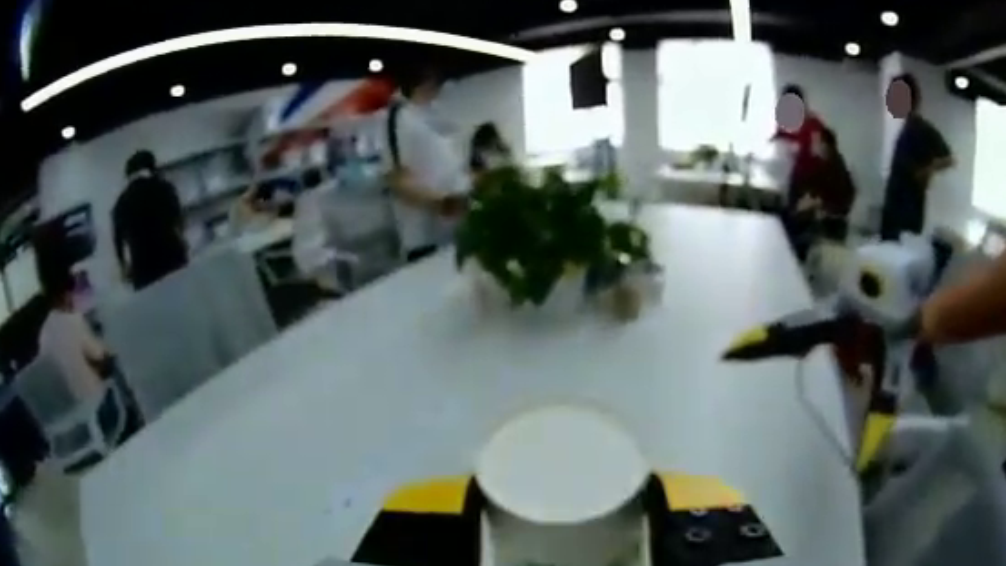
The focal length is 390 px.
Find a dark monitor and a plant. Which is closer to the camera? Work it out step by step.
Dark monitor: pixel (590, 82), depth ≈ 187.0 cm
Plant: pixel (528, 232), depth ≈ 65.5 cm
Compare the depths: 65.5 < 187.0
Closer: plant
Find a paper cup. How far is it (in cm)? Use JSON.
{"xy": [561, 477], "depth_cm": 9.6}
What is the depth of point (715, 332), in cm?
70.7
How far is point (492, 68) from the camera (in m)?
4.998
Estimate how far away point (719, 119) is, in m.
4.234
